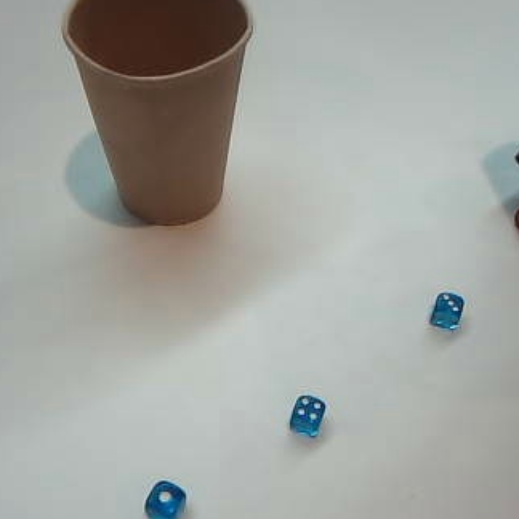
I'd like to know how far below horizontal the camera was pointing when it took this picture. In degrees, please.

50 degrees.

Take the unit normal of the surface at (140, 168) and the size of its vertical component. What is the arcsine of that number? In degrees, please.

8 degrees.

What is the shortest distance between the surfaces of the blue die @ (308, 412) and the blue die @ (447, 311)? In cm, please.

6.8cm.

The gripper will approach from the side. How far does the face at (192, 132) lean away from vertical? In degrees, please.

7 degrees.

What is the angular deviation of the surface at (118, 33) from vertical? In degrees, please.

10 degrees.

